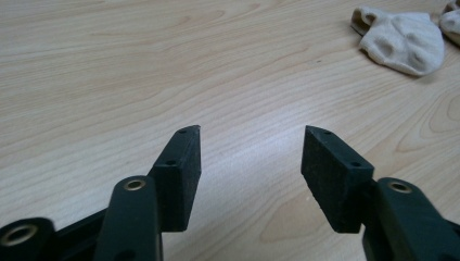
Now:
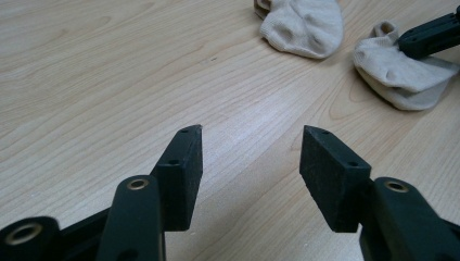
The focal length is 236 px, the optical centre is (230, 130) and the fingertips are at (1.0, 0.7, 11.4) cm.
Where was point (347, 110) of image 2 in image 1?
[446, 126]
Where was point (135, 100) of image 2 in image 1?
[255, 85]
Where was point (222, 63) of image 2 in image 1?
[327, 66]
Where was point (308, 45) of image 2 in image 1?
[407, 61]
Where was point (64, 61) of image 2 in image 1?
[191, 42]
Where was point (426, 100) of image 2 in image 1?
out of view
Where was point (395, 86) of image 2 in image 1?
out of view
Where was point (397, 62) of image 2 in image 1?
out of view
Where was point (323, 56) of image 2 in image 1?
[423, 73]
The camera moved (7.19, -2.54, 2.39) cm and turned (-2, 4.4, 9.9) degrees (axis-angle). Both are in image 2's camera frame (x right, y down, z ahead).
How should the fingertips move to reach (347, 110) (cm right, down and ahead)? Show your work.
Same point in image 1: (446, 126)
Lens distortion: small
With the camera's turn undone = (446, 126) rotated by (2, -4.4, -9.9) degrees = (411, 85)
Shift in x = 411 - 347 = 64 px
Pixels from centre = 411 - 230 = 181 px
Depth = (focal length · move right - pixels from centre · move ahead) / shift = (236 · 7.19 - 181 · 2.39) / 64 = (1696.84 - 432.59) / 64 = 1264.25 / 64 = 19.8 cm
Right of the camera = (x - centre x) · depth / focal length = (347 - 230) · 19.8 / 236 = 9.8 cm
Down from the camera = (y - centre y) · depth / focal length = (110 - 130) · 19.8 / 236 = -1.7 cm
From the fingertips = (right, down, depth) - fingertips = (9.8, -1.7, 19.8) - (1.0, 0.7, 11.4) = (8.8, -2.4, 8.4) cm
Would closing now pinch that exact spot? no
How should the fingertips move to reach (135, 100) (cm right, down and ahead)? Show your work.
Same point in image 1: (255, 85)
Lens distortion: small
With the camera's turn undone = (255, 85) rotated by (2, -4.4, -9.9) degrees = (228, 75)
Shift in x = 228 - 135 = 93 px
Pixels from centre = 228 - 230 = -2 px
Depth = (focal length · move right - pixels from centre · move ahead) / shift = (236 · 7.19 - (-2) · 2.39) / 93 = (1696.84 - (-4.78)) / 93 = 1701.62 / 93 = 18.3 cm
Right of the camera = (x - centre x) · depth / focal length = (135 - 230) · 18.3 / 236 = -7.4 cm
Down from the camera = (y - centre y) · depth / focal length = (100 - 130) · 18.3 / 236 = -2.3 cm
From the fingertips = (right, down, depth) - fingertips = (-7.4, -2.3, 18.3) - (1.0, 0.7, 11.4) = (-8.4, -3.0, 6.9) cm
Would closing now pinch that exact spot? no
